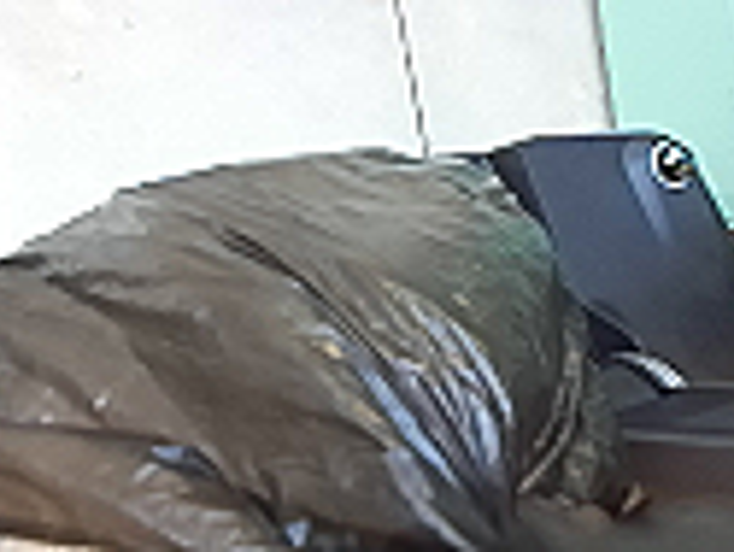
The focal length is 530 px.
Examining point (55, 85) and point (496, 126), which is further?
point (496, 126)

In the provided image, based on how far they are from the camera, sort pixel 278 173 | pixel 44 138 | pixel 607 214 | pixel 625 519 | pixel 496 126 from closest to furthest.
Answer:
pixel 625 519
pixel 278 173
pixel 607 214
pixel 44 138
pixel 496 126

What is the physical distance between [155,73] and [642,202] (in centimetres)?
68.3

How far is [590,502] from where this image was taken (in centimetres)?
18.6

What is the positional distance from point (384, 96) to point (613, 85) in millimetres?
492

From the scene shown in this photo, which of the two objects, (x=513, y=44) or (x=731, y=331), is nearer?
(x=731, y=331)

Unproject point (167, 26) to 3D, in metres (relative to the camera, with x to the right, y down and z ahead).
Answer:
(-0.305, -0.382, 0.809)

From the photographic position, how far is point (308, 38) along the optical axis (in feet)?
2.87

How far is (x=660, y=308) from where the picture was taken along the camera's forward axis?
54.6 cm

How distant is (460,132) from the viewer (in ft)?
3.04

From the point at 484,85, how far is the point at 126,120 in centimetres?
60.3

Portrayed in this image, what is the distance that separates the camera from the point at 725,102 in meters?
0.87

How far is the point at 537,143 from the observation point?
1.871 feet

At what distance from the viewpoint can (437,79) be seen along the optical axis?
935 mm

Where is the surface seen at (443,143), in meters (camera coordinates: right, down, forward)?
(0.130, -0.225, 0.911)

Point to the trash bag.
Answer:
[261,325]

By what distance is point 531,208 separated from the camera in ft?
1.78

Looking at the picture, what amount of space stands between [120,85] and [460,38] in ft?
1.92
